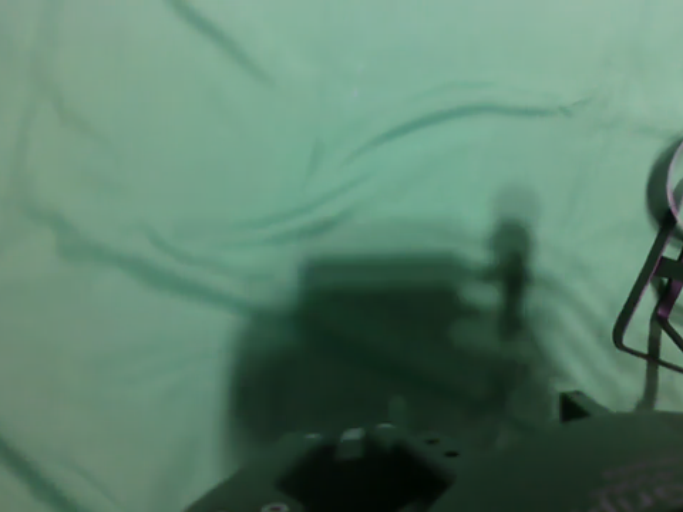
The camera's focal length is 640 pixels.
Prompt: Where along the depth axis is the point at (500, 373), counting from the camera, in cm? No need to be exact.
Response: 43 centimetres

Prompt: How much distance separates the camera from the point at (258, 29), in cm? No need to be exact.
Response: 39 centimetres

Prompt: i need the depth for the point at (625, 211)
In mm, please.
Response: 411 millimetres

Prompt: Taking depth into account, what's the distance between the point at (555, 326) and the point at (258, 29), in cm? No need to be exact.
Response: 27 centimetres

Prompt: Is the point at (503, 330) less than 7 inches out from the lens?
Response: Nope

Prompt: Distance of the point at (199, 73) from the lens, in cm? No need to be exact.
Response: 40 centimetres

